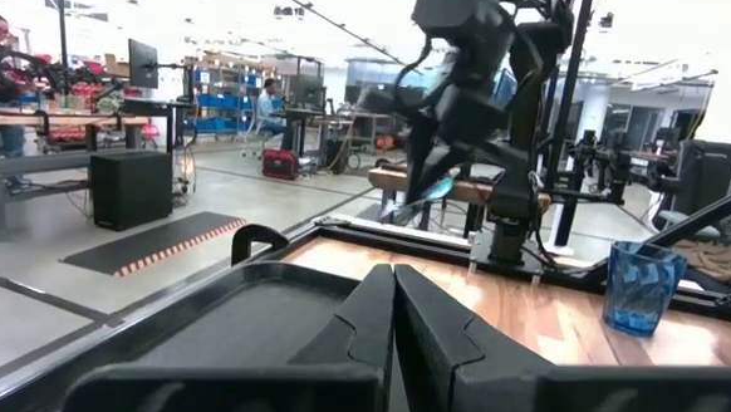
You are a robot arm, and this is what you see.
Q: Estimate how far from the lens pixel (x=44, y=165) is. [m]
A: Approx. 3.0 meters.
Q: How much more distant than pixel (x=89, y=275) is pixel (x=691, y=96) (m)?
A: Approx. 2.5 meters.
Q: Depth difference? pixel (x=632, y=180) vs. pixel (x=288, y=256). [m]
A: Approx. 0.9 meters.
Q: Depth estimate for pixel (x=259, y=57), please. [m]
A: Approx. 5.8 meters.
